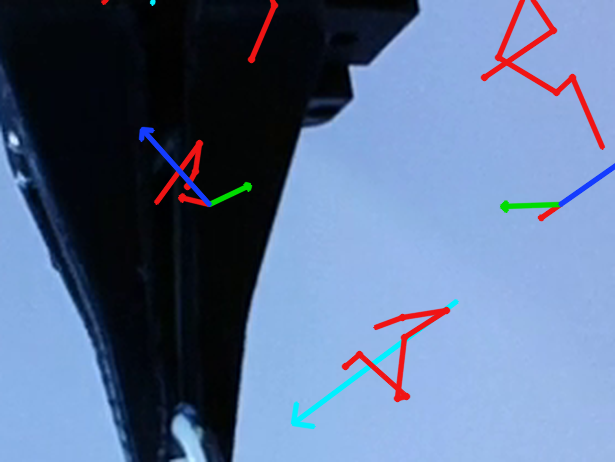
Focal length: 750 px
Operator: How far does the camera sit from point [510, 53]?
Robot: 64 centimeters.
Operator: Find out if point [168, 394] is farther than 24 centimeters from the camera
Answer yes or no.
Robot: No.
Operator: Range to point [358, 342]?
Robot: 64 centimeters.
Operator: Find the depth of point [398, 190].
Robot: 65 centimeters.
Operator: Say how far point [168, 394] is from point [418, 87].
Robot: 60 centimeters.
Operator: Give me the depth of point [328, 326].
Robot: 66 centimeters.
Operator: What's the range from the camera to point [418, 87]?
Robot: 67 centimeters.
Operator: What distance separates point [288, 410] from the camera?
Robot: 65 centimeters.
